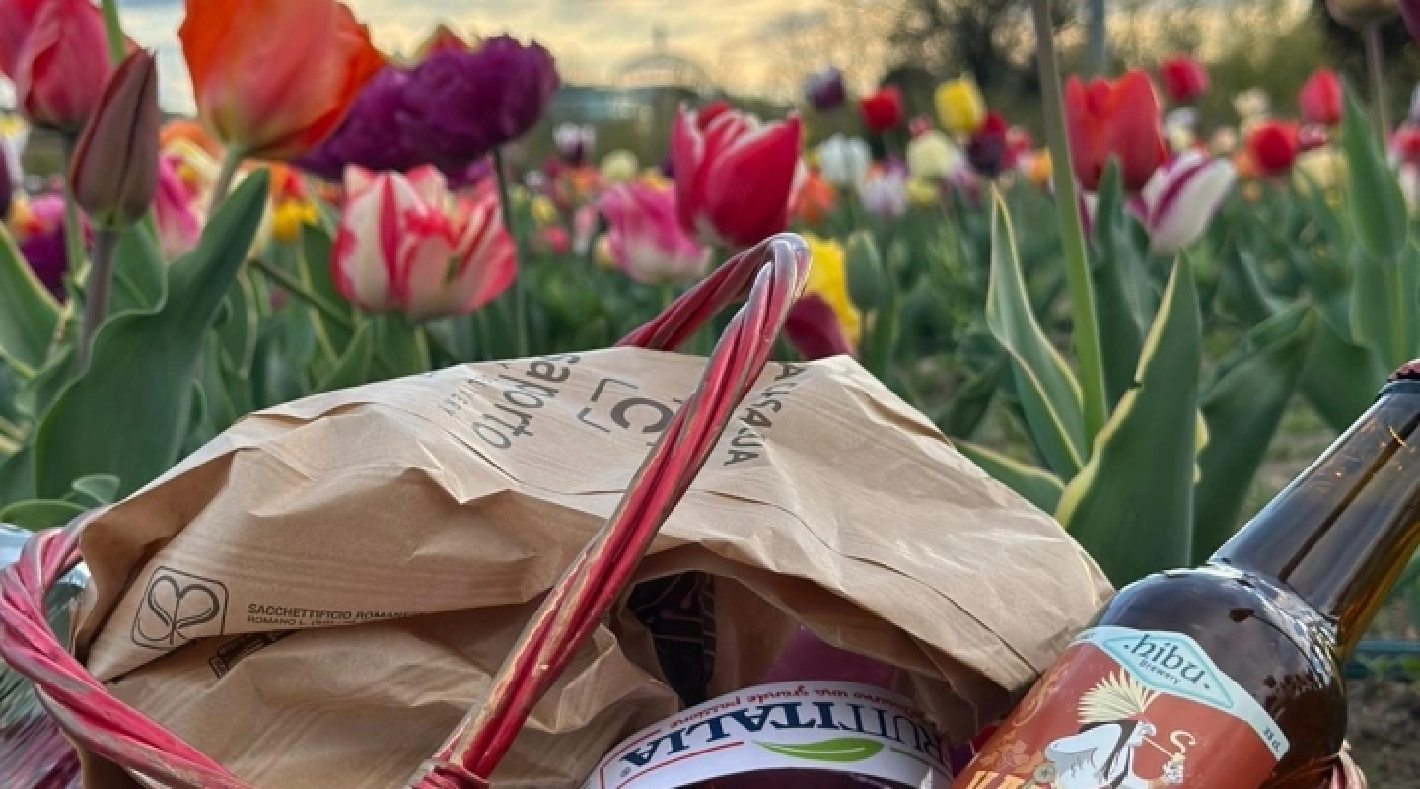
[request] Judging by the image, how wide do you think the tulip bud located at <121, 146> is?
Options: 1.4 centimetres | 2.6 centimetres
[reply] 2.6 centimetres
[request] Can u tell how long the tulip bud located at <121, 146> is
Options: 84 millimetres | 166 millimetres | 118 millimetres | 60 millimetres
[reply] 60 millimetres
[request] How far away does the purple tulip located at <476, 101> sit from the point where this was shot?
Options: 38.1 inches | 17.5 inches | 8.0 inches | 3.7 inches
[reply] 38.1 inches
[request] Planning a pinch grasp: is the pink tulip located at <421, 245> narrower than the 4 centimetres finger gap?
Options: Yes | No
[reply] No
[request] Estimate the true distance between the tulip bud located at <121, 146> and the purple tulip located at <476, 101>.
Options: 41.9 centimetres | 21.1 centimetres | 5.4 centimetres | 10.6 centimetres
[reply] 21.1 centimetres
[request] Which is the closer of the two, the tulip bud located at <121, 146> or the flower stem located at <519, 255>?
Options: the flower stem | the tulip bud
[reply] the tulip bud
